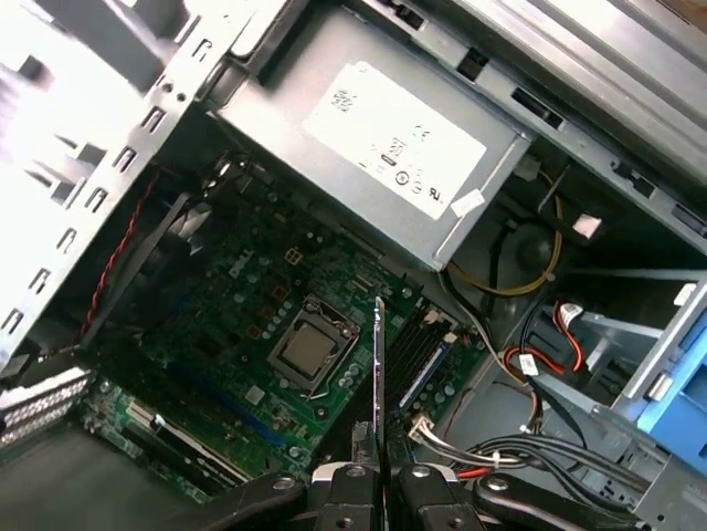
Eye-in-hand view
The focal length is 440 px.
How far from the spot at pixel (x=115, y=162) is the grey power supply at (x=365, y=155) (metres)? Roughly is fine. 0.11 metres
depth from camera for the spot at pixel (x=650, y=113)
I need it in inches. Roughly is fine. 14 inches
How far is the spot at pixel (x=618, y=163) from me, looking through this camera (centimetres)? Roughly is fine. 20 centimetres
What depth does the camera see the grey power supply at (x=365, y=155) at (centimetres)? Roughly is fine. 21 centimetres
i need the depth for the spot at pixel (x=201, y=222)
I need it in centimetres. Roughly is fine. 27 centimetres
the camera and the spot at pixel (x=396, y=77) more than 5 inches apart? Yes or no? Yes
